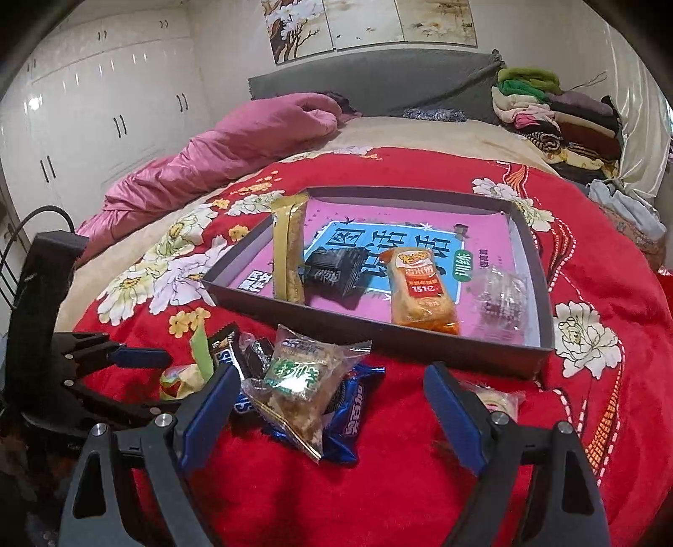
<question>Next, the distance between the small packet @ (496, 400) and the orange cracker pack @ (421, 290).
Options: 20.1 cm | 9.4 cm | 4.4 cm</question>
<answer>9.4 cm</answer>
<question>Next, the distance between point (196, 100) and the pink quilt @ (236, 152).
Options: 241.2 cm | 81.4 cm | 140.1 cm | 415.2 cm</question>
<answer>241.2 cm</answer>
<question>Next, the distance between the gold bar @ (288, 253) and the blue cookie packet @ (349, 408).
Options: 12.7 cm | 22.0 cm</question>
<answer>12.7 cm</answer>
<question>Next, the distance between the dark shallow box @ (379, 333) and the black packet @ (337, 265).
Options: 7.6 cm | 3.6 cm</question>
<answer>7.6 cm</answer>
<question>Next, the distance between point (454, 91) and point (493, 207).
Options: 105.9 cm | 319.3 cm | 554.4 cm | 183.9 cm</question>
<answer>183.9 cm</answer>
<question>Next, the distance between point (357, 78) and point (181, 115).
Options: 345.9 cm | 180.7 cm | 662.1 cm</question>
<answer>180.7 cm</answer>
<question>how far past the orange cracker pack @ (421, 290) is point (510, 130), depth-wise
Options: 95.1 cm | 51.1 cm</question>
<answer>95.1 cm</answer>
